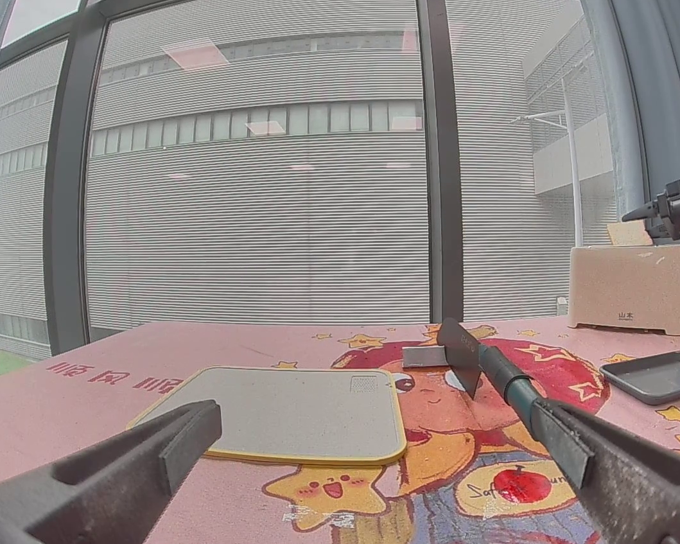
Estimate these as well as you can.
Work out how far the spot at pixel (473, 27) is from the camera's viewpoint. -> The camera is 0.950 m from the spot at pixel (473, 27).
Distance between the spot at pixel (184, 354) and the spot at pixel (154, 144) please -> It comes to 0.996 m.
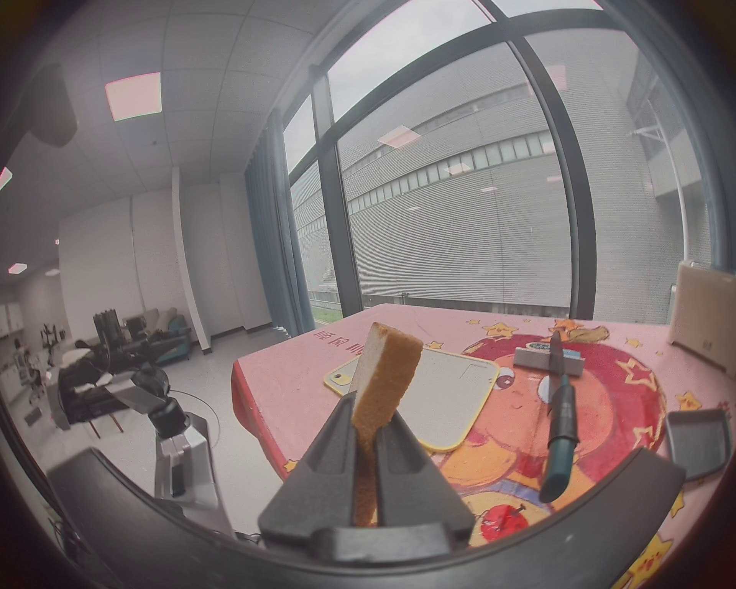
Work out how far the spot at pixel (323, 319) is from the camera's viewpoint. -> The camera is 2.168 m from the spot at pixel (323, 319).
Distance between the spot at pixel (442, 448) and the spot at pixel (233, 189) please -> It comes to 4.017 m.
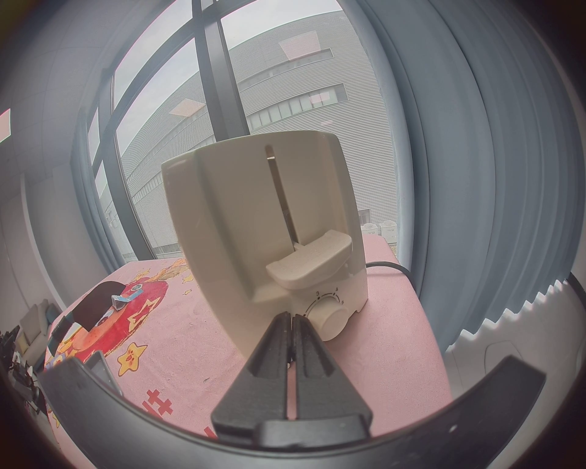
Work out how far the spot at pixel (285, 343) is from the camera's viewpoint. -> The camera is 0.065 m from the spot at pixel (285, 343).
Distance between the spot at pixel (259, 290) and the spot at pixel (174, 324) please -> It comes to 0.196 m.
